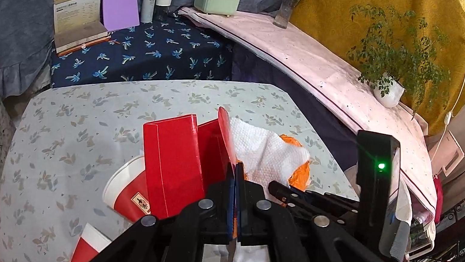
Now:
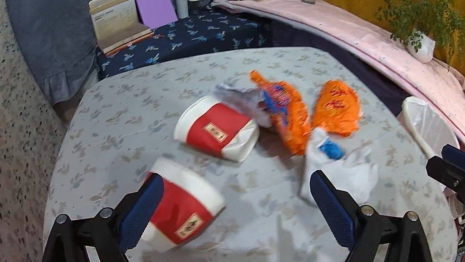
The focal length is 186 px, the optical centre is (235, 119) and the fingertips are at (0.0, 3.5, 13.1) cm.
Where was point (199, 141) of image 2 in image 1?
[126, 212]
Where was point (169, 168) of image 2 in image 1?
[95, 235]
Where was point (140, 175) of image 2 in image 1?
[74, 229]
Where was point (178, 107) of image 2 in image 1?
[112, 151]
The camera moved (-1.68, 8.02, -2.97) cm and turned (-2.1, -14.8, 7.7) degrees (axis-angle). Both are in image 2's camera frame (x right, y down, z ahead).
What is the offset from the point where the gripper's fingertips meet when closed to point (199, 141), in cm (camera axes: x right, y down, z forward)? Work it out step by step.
Match in image 1: (126, 212)
Lens distortion: too large to triangulate
Depth ≈ 21.2 cm
Right of the camera = (x - centre x) · depth / focal length = (199 - 235) · 21.2 / 186 = -4.1 cm
Down from the camera = (y - centre y) · depth / focal length = (141 - 119) · 21.2 / 186 = 2.5 cm
Offset = (right, down, depth) - fingertips = (-4.1, 2.5, 21.2) - (0.0, 3.5, 13.1) = (-4.1, -1.0, 8.1) cm
Between the fingers? no
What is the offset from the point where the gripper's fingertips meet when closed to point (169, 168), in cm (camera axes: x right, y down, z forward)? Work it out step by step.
Match in image 1: (95, 235)
Lens distortion: too large to triangulate
Depth ≈ 18.2 cm
Right of the camera ≈ -6.9 cm
Down from the camera ≈ 5.2 cm
Offset = (right, down, depth) - fingertips = (-6.9, 5.2, 18.2) - (0.0, 3.5, 13.1) = (-6.9, 1.7, 5.1) cm
Between the fingers? no
